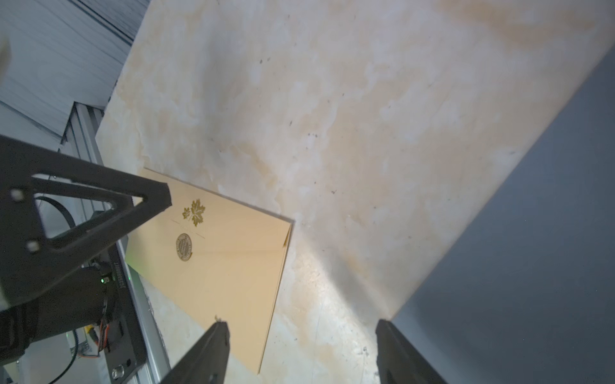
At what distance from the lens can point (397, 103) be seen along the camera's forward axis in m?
0.120

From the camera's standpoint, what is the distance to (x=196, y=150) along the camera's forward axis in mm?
207

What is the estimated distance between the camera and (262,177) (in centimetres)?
16.5

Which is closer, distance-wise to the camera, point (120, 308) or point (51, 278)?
point (51, 278)

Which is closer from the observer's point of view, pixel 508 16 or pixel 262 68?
pixel 508 16

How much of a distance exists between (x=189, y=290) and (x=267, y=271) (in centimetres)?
9.6

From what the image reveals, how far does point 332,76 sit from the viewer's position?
139 millimetres

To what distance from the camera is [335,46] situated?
0.457 feet

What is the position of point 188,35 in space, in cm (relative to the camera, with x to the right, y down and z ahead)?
(-11.9, -16.2, 22.3)

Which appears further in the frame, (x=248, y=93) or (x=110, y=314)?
(x=110, y=314)

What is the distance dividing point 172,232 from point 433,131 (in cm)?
23.5

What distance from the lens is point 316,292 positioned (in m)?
0.139

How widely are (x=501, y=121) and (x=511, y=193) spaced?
0.100 ft

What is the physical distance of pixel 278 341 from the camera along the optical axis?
0.498 ft

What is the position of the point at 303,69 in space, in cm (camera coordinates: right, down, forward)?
(0.0, -8.7, 15.1)

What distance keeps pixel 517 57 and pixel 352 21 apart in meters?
0.087

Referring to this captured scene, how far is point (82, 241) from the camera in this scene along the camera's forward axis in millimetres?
101

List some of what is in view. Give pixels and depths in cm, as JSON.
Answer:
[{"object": "envelope", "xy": [233, 266], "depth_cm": 17.6}]
